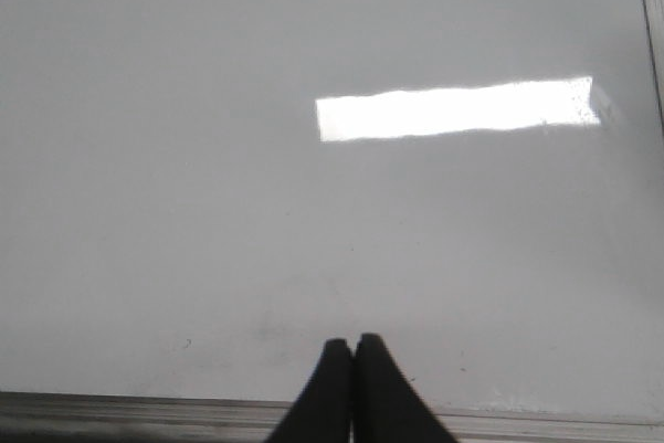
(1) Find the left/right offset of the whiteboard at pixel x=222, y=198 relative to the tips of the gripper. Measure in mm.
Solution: left 67
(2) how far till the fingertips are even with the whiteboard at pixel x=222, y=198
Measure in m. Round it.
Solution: 0.17
